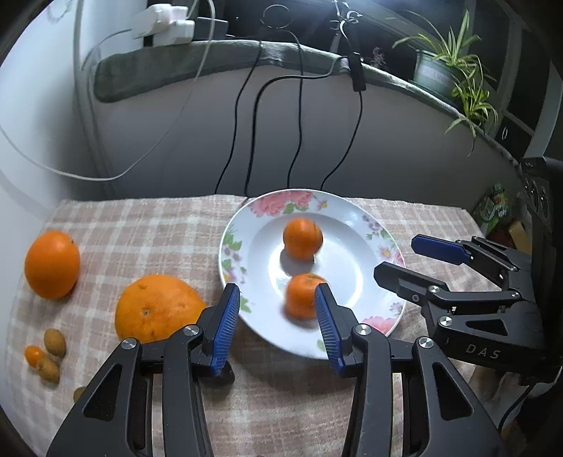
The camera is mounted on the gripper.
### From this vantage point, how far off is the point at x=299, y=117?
roughly 33.0 cm

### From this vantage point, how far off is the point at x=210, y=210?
roughly 24.5 cm

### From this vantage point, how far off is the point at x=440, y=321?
roughly 7.7 cm

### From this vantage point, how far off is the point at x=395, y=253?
roughly 20.1 cm

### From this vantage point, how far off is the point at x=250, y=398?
roughly 12.6 cm

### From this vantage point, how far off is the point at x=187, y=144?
roughly 33.7 cm

